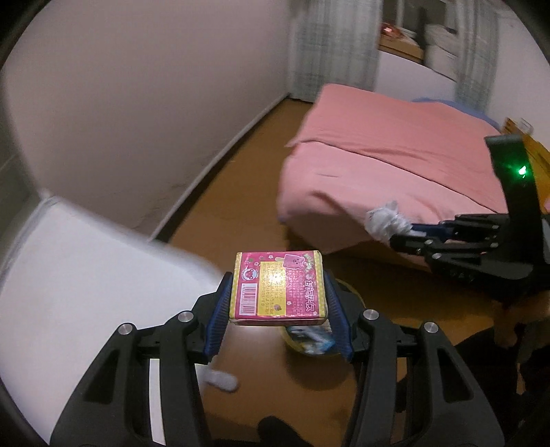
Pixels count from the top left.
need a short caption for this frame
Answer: Two black grippers holding small items in a bedroom with a pink-covered bed.
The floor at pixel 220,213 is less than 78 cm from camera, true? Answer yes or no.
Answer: No
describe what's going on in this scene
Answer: A black gripper holds up an item with a pink and yellow label in a room with a brown floor. A bed with pink covers is in the background and a blurry white surface is on the left. On the right, a hand is on a second black gripper that has a crumpled whitish thing at its tip.
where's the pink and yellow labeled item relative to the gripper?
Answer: It's held between the black jaws of the gripper at the bottom of the view.
